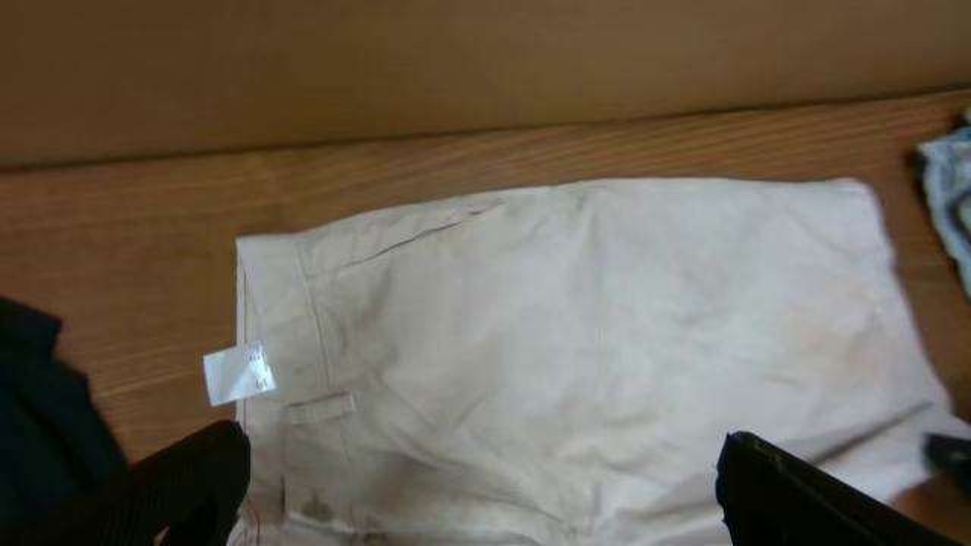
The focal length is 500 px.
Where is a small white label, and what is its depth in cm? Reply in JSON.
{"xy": [237, 366], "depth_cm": 35.0}
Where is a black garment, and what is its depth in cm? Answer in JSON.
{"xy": [62, 457], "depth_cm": 31.3}
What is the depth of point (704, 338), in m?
0.393
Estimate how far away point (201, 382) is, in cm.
34.6
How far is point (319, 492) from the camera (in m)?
0.338
